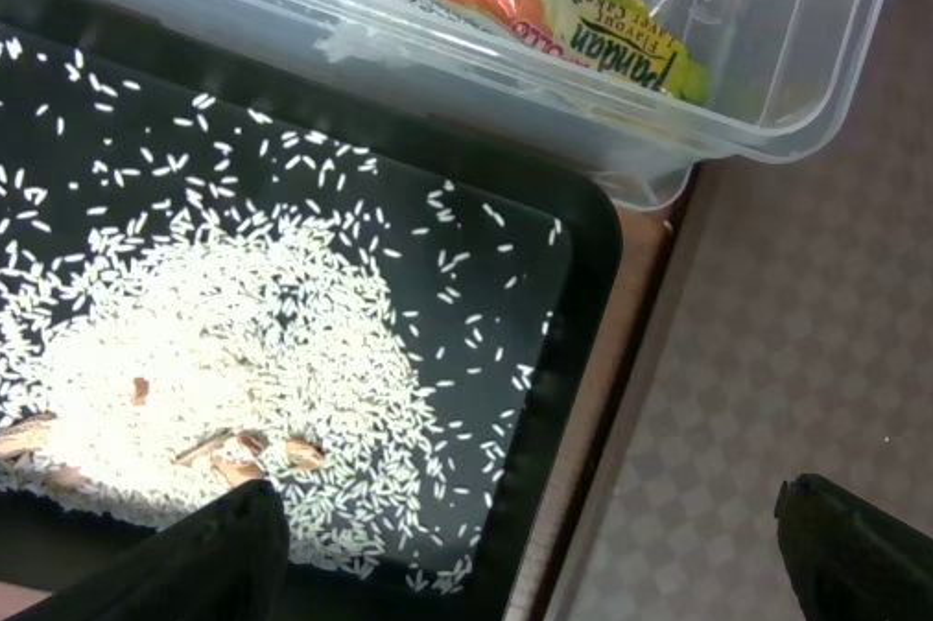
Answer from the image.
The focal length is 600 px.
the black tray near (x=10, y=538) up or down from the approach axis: down
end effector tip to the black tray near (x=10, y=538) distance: 0.23 m
